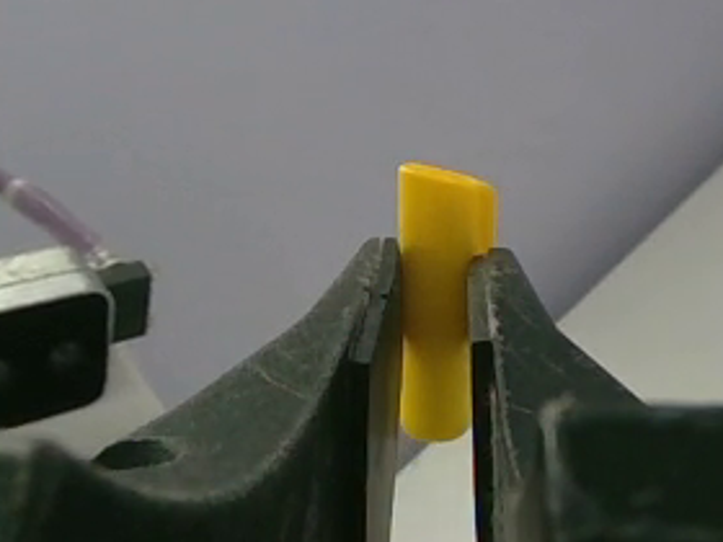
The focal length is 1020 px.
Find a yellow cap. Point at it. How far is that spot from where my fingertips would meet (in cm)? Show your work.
Where the fingertips would meet: at (460, 257), depth ≈ 14.9 cm
Yellow cap: at (448, 207), depth ≈ 14.5 cm
Forward = object depth − fingertip depth = 14.5 − 14.9 = -0.4 cm
Right of the fingertips ≈ -0.2 cm
Down from the fingertips ≈ -0.8 cm
Distance = √(forward² + right² + down²) = √((-0.4)² + (-0.2)² + (-0.8)²) = 0.9 cm
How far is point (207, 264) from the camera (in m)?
0.793
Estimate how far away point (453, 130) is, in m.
0.855
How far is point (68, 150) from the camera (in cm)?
75.4
